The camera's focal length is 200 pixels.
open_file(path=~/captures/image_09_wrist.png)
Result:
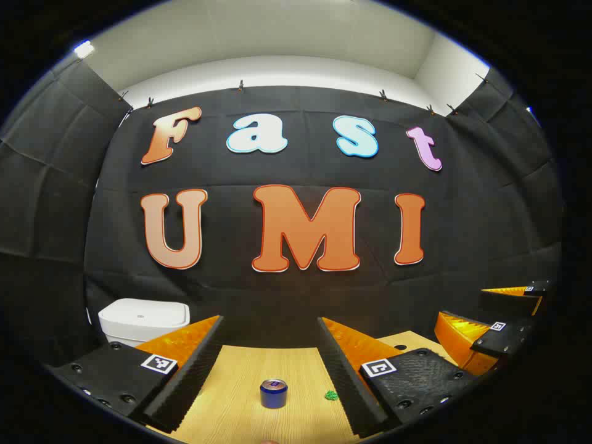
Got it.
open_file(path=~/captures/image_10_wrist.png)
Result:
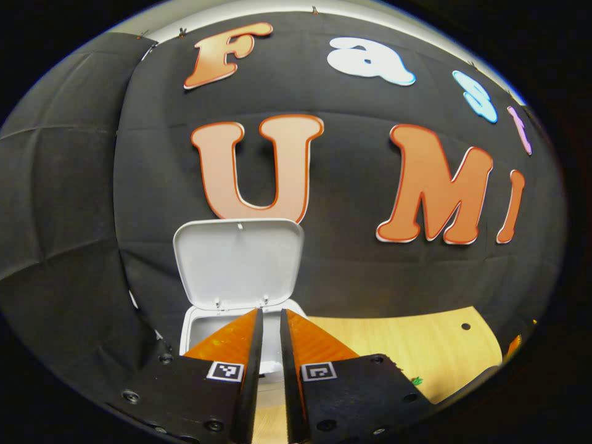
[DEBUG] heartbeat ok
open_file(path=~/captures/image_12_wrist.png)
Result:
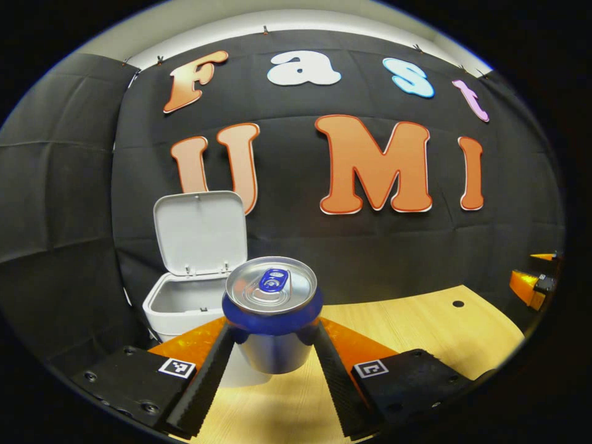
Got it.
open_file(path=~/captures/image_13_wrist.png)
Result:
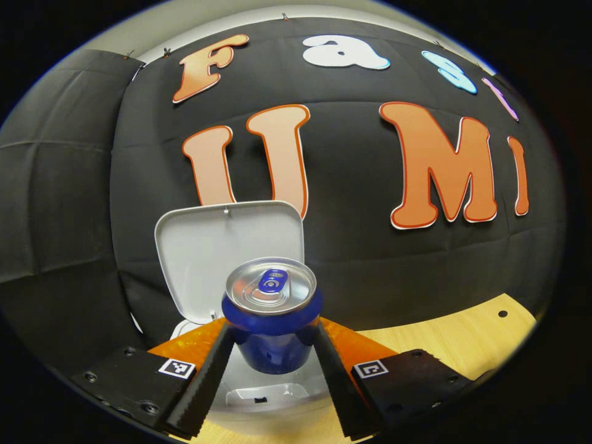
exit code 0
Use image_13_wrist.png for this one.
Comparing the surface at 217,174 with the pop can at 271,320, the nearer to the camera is the pop can at 271,320.
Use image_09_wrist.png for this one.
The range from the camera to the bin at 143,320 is 27.6 cm.
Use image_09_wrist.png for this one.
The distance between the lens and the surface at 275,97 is 79.9 cm.
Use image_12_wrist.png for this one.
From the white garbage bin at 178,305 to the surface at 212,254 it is 18.4 cm.
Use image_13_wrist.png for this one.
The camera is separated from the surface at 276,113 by 37.9 cm.
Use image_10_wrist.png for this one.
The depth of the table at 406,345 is 49.0 cm.
